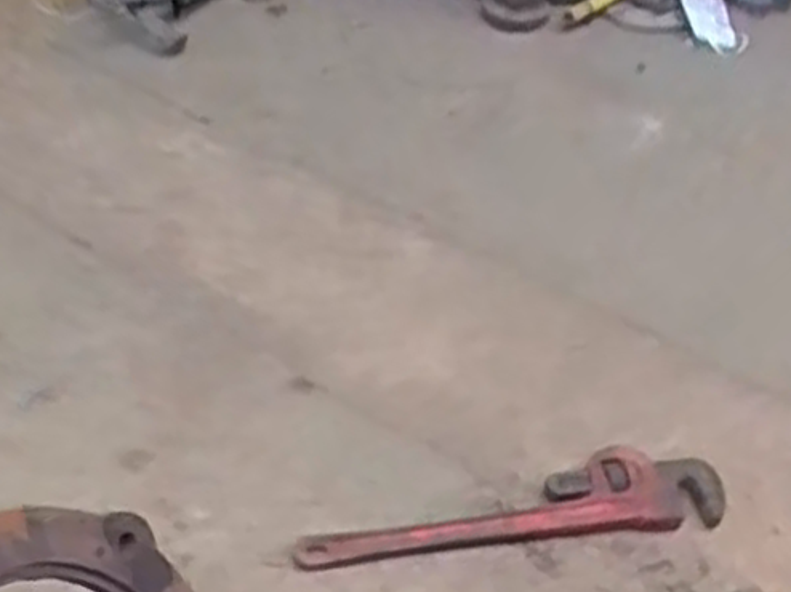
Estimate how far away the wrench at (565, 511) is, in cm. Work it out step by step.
Opposite edges: (296, 541), (726, 498)
Actual size across the line of sight: about 39.1 cm
Size in pixels = sqrt((726 - 296)^2 + (541 - 498)^2) = 432 px
Focal length: about 1170 px
Depth = focal length * actual size / size in pixels = 1170 * 39.1 / 432 = 105.9 cm
